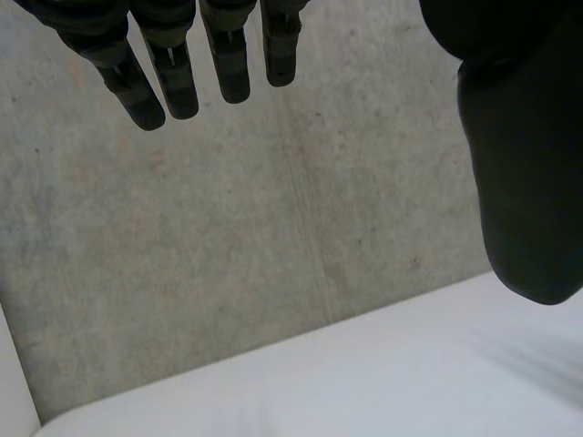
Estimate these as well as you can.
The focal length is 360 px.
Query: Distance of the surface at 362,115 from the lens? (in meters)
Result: It's about 0.74 meters away.
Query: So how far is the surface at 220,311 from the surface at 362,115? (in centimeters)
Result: Approximately 49 centimeters.
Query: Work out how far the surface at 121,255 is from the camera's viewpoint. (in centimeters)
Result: Maybe 66 centimeters.
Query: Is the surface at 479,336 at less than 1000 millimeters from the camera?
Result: yes
